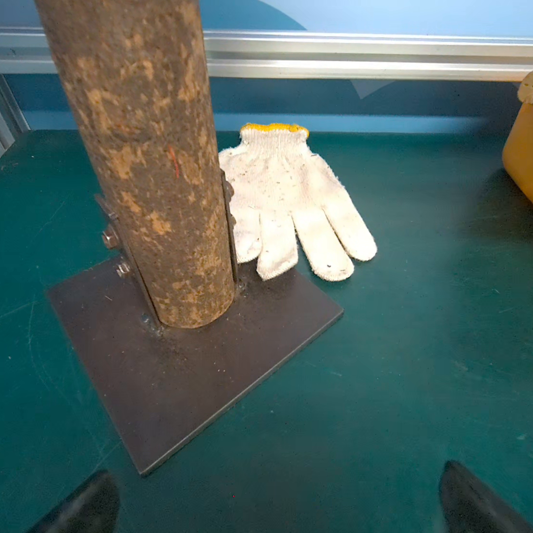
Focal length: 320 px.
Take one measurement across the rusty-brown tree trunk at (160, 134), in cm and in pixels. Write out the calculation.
Actual size ~ 4.8 cm
Endpoints: (90, 158), (212, 117)
Apparent size = sqrt((212 - 90)**2 + (158 - 117)**2) = 129 px
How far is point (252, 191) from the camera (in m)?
0.28
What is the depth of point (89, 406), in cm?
16.6
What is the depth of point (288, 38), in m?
0.30
